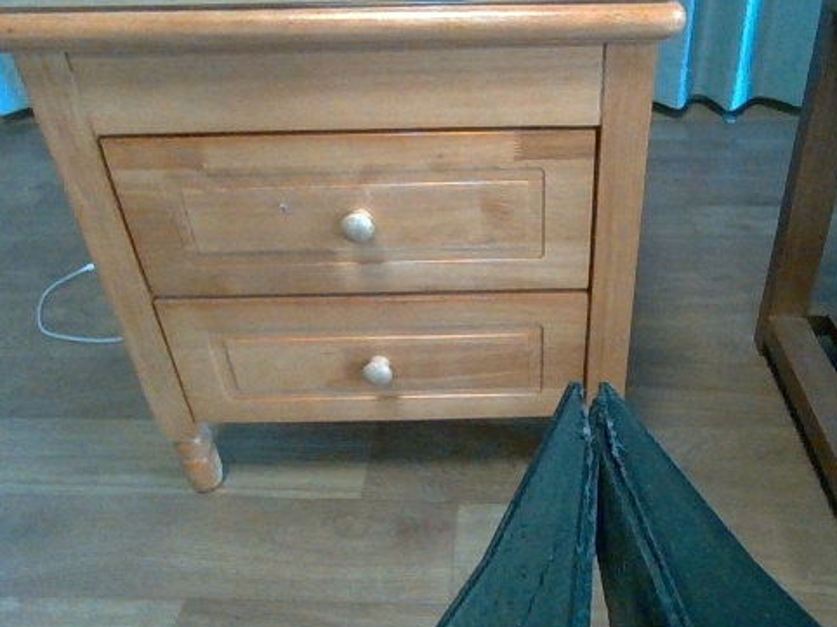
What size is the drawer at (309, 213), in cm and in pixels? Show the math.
True size: about 36.8 cm
Edge pixels: (125, 217), (590, 209)
Apparent size = sqrt((590 - 125)^2 + (217 - 209)^2) = 465 px
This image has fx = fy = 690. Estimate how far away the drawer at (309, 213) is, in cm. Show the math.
Distance = focal length * true size / apparent size = 690 * 36.8 / 465 = 54.6 cm
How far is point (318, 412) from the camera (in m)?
0.660
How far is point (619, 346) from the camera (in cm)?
62.3
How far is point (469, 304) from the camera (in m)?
0.596
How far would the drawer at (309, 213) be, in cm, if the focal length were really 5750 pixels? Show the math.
Distance = focal length * true size / apparent size = 5750 * 36.8 / 465 = 455.1 cm
